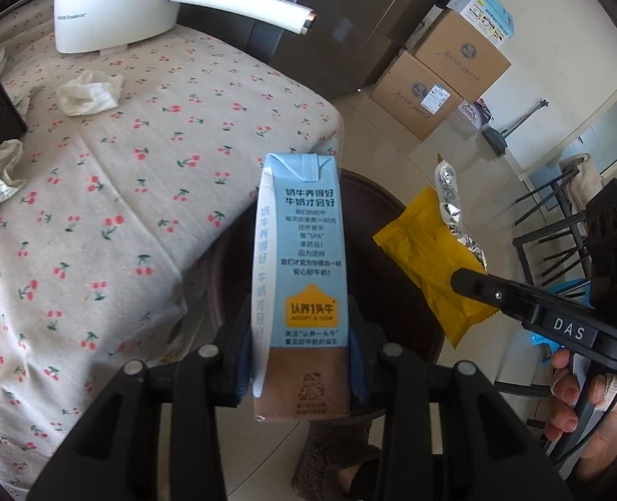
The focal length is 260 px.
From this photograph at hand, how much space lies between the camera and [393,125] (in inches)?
37.88

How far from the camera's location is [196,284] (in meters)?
0.187

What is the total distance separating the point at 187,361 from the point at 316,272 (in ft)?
0.181

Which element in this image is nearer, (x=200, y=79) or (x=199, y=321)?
(x=200, y=79)

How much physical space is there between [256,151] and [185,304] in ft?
0.466

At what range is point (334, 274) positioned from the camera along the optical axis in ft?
0.314

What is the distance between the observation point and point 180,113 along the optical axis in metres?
0.187

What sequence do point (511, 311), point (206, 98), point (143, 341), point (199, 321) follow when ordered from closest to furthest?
1. point (511, 311)
2. point (143, 341)
3. point (206, 98)
4. point (199, 321)

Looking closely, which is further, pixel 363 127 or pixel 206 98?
pixel 363 127

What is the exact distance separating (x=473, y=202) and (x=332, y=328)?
1262mm

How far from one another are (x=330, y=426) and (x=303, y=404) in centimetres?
39.5

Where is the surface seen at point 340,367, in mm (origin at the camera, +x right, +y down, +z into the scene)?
(12, 44, 88)

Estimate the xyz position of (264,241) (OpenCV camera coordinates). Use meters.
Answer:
(-0.017, -0.003, 0.097)

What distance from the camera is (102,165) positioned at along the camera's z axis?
13.7cm

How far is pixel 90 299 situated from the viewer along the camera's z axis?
10.5 cm

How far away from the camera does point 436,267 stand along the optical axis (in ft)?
0.569

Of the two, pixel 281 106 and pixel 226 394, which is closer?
pixel 226 394

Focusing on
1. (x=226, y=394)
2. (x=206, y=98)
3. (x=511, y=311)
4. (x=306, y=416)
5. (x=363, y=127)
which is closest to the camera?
(x=226, y=394)

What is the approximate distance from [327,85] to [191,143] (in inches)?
26.04

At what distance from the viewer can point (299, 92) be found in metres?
0.270

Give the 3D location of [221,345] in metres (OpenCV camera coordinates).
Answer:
(-0.030, 0.033, 0.081)

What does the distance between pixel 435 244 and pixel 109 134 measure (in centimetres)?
28.0

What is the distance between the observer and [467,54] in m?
0.634
